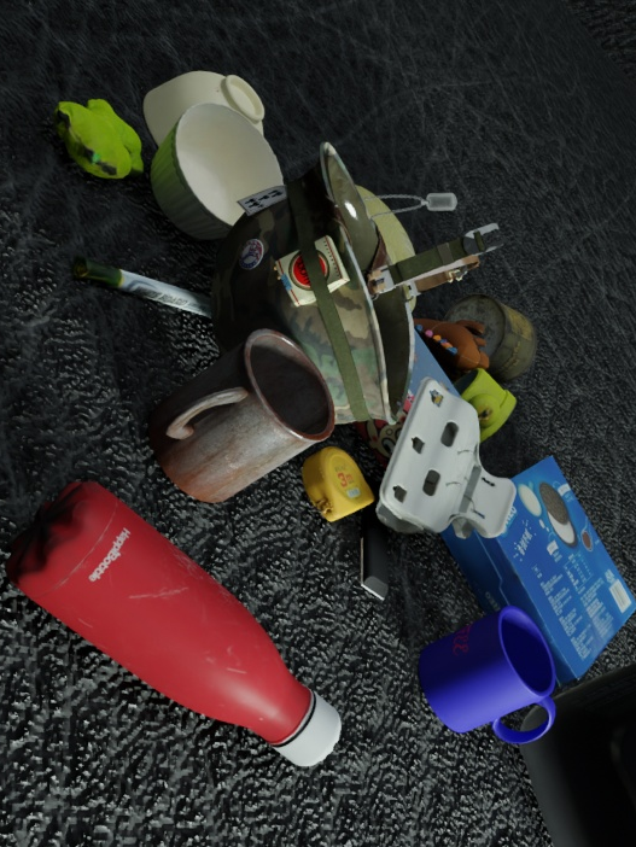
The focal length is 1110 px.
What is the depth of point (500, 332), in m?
1.247
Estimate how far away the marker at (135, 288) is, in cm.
86.4
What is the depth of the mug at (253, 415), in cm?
78.2
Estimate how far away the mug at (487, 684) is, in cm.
92.4
